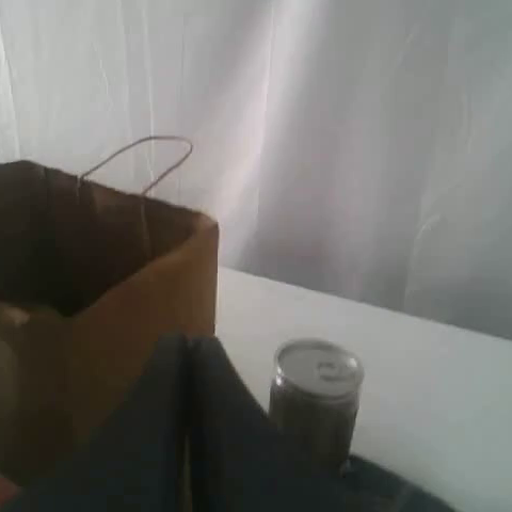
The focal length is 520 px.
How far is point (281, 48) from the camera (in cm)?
73.9
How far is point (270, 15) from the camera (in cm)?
72.7
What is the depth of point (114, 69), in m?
0.87
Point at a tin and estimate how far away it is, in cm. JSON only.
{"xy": [315, 401], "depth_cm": 41.9}
